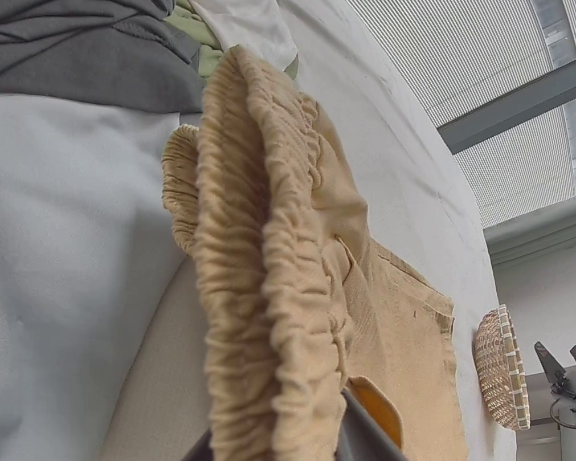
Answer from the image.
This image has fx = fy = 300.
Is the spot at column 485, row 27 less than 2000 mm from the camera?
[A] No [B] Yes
[B]
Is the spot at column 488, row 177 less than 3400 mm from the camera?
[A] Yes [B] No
[A]
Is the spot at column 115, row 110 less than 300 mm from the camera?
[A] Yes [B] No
[A]
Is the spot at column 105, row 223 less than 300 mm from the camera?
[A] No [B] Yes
[B]
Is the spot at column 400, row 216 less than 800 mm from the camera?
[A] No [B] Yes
[B]
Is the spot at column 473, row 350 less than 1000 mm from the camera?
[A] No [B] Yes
[B]
